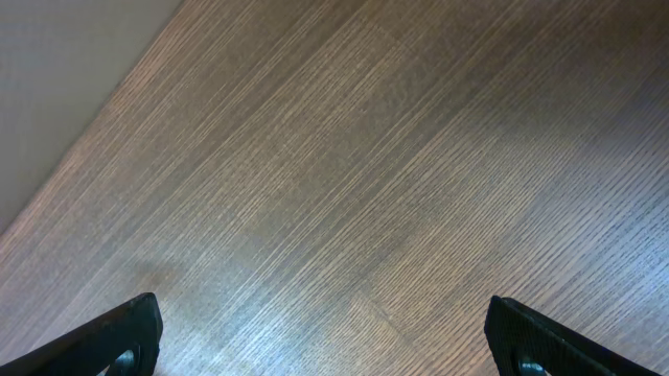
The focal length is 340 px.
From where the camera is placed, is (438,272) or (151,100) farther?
(151,100)

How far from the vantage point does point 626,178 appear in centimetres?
24.3

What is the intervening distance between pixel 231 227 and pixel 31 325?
0.215 metres

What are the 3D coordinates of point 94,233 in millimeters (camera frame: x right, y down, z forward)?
(-216, 43, 307)

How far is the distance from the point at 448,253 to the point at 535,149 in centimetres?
10.2

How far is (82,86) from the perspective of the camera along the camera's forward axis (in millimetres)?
285

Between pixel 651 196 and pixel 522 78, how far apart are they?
0.405ft

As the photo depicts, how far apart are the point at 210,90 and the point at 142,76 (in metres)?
0.070

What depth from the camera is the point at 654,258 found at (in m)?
0.237

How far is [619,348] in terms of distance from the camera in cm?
23.7

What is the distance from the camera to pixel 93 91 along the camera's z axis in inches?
11.70

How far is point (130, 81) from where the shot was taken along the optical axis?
1.023 ft

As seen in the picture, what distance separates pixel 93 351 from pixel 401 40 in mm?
279

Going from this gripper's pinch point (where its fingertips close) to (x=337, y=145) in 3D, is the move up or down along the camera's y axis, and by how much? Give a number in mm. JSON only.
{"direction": "up", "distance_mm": 68}

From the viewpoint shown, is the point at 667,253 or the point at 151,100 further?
the point at 151,100

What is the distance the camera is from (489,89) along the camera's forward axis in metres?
0.262

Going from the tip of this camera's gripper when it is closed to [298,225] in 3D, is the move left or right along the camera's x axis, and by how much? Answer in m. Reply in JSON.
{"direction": "left", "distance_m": 0.027}

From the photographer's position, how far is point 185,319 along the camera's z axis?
0.947 feet

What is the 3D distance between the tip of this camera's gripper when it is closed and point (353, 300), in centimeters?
18.3

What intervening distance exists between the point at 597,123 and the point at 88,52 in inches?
15.65

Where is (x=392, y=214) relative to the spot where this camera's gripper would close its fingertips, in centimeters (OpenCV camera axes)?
(4.8, -1.3, 17.3)

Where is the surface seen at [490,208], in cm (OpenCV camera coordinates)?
(12.1, 1.6, 25.7)

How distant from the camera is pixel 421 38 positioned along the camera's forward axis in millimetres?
273

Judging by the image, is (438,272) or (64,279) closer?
(438,272)

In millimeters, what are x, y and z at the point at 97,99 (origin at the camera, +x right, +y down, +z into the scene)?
(-213, -79, 306)
